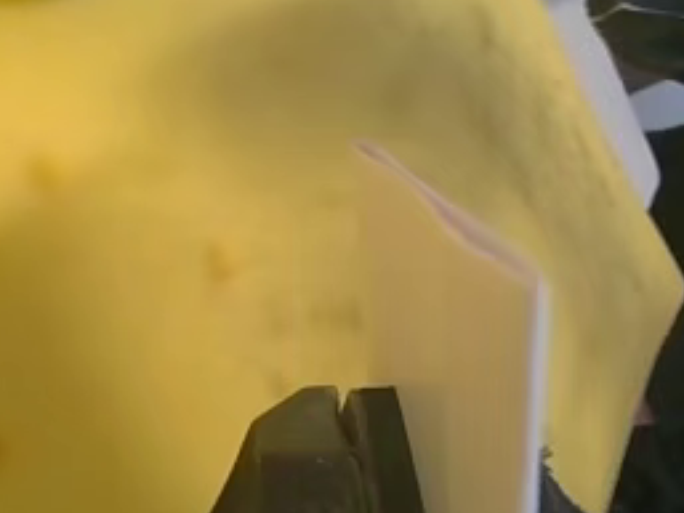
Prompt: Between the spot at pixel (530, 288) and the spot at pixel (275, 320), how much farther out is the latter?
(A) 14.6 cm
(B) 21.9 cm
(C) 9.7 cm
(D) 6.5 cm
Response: C

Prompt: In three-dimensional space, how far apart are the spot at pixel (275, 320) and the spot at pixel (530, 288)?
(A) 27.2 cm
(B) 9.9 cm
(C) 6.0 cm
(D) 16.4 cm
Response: B

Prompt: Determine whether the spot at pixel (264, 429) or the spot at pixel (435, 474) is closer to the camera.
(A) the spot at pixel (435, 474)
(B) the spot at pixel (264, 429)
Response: A

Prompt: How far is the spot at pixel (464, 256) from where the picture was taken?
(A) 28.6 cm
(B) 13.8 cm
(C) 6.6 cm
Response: C

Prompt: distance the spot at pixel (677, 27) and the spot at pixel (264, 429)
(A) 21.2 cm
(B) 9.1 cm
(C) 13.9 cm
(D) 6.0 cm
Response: B

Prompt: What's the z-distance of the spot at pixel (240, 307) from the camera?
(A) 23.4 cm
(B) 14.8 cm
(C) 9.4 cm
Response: B

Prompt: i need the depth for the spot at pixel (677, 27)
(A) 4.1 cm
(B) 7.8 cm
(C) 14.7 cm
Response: C

